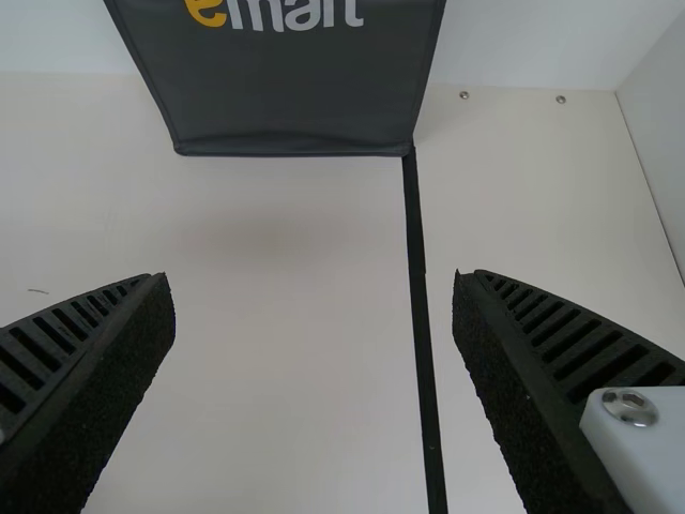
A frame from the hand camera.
Given the spot at pixel (359, 329) and the spot at pixel (444, 192), return the one farther from the camera. Return JSON.
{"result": "spot at pixel (444, 192)"}

Given the spot at pixel (541, 494) and the spot at pixel (434, 36), return the one closer to the camera. Return JSON.
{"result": "spot at pixel (541, 494)"}

At what distance from the camera does the spot at pixel (37, 211) appear (cm)? Round it. Return JSON.
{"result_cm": 48}

